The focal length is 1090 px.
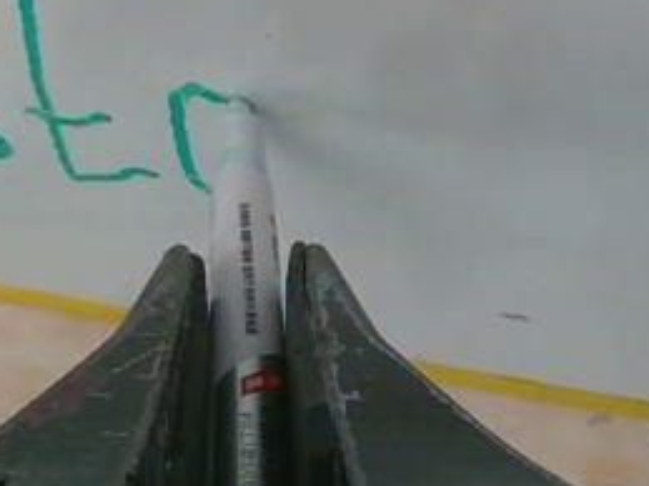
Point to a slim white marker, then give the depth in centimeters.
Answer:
(236, 259), 13.6 centimeters

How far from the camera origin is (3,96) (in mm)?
213

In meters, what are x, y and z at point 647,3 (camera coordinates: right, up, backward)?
(0.050, 0.037, -0.166)

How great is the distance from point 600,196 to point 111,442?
0.14 m

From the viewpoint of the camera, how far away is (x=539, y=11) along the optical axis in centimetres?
17.1

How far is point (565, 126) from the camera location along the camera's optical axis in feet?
0.62

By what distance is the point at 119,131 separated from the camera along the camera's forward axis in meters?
0.21

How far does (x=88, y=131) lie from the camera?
0.707ft

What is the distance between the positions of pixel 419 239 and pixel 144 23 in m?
0.07

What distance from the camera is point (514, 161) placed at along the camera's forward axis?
0.20m

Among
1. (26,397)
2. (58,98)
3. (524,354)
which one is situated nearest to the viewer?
(58,98)

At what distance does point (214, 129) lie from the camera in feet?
0.68

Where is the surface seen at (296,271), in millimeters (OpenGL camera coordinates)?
(-3, -3, -132)

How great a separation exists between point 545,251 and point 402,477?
0.14m

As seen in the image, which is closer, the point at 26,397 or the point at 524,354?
the point at 524,354

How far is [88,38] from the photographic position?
7.73 inches

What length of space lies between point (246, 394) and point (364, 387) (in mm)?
13

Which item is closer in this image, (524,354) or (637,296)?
(637,296)
